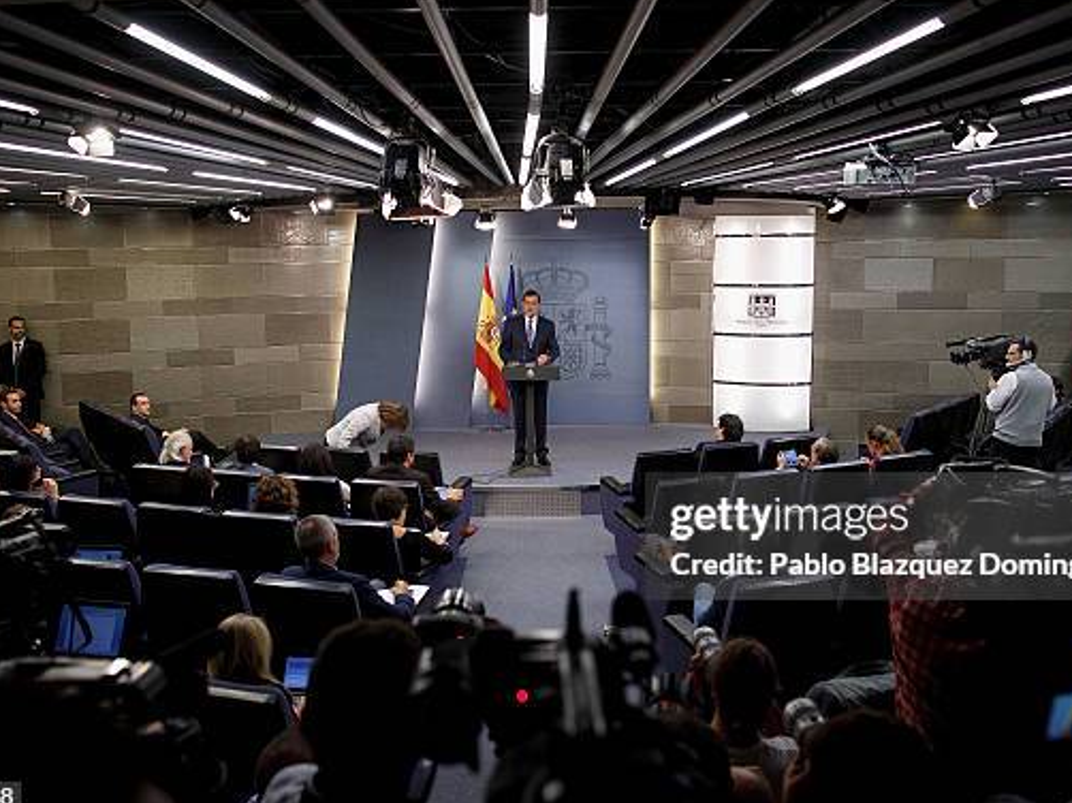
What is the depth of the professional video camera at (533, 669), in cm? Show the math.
Opposite edges: (414, 681), (652, 681)
True size ≈ 38.9 cm
Size in the image = 652 - 414 = 238 px
Focal length ≈ 950 px
Distance from the camera = focal length * true size / size in the image = 950 * 38.9 / 238 = 155.3 cm
